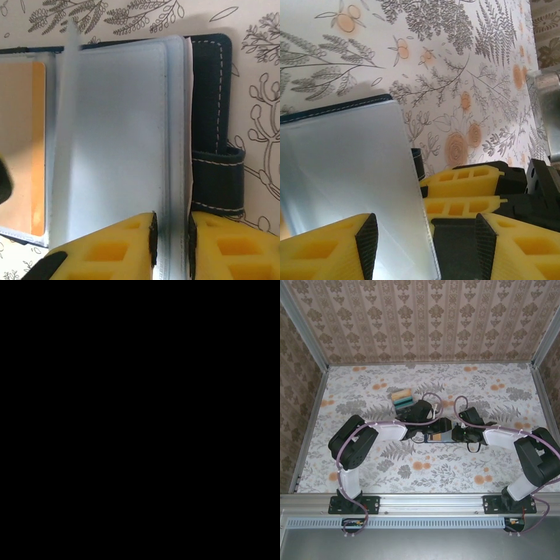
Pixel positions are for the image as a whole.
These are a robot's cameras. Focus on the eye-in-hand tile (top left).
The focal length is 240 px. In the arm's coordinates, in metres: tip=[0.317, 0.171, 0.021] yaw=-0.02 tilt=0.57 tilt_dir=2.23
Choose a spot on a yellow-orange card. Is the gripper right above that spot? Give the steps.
Yellow-orange card: pixel (18, 149)
Going straight down, the gripper lands at: (172, 223)
Offset right in the image ≈ -0.079 m
Offset up in the image ≈ 0.028 m
Image right, in the arm's axes = (cos(yaw), sin(yaw)) = (cos(-0.02), sin(-0.02)) = (1.000, -0.020)
Image up, in the arm's axes = (-sin(yaw), cos(yaw)) = (0.020, 1.000)
Move = offset right · image right + offset up · image up = -0.079 · (1.000, -0.020) + 0.028 · (0.020, 1.000) = (-0.078, 0.030) m
Goal = tip + move = (0.317, 0.171) + (-0.078, 0.030) = (0.239, 0.201) m
Distance to move = √((-0.078)² + 0.030²) = 0.084 m
Lined up (within 0.02 m)? 0.084 ≥ 0.02, so no
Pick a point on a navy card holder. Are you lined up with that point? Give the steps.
Navy card holder: pixel (211, 106)
Going straight down, the gripper lands at: (172, 223)
Offset right in the image ≈ 0.016 m
Offset up in the image ≈ 0.044 m
Image right, in the arm's axes = (cos(yaw), sin(yaw)) = (cos(-0.02), sin(-0.02)) = (1.000, -0.020)
Image up, in the arm's axes = (-sin(yaw), cos(yaw)) = (0.020, 1.000)
Move = offset right · image right + offset up · image up = 0.016 · (1.000, -0.020) + 0.044 · (0.020, 1.000) = (0.017, 0.044) m
Goal = tip + move = (0.317, 0.171) + (0.017, 0.044) = (0.334, 0.215) m
Distance to move = √(0.017² + 0.044²) = 0.047 m
Lined up (within 0.02 m)? 0.047 ≥ 0.02, so no
